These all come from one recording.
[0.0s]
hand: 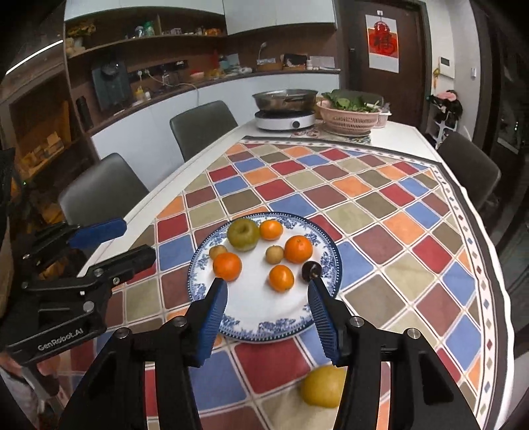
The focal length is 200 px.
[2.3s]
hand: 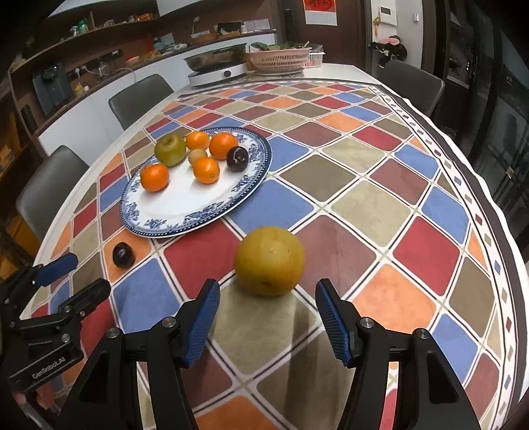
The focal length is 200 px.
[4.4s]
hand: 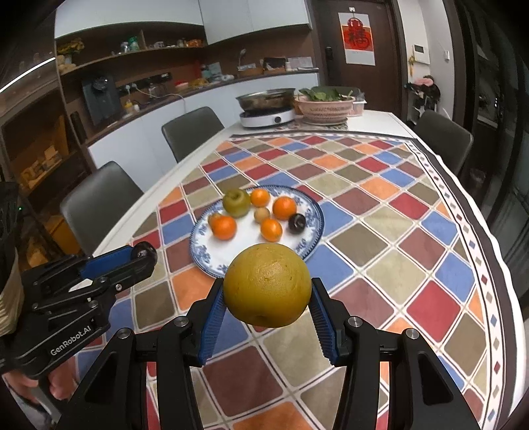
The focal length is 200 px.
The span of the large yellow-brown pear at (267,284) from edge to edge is 4.8 cm.
